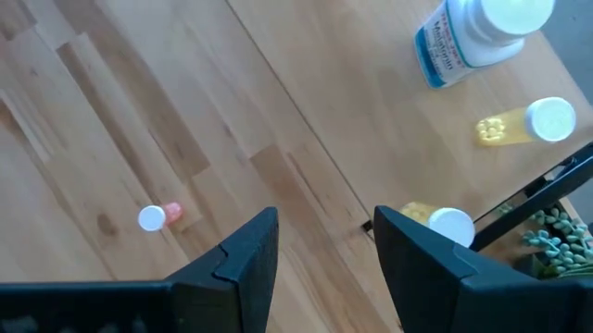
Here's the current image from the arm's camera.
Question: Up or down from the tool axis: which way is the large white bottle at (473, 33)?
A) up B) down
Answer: A)

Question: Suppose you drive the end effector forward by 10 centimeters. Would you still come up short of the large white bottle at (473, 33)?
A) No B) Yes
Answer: A)

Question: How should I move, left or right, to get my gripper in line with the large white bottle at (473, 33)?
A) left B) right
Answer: B)

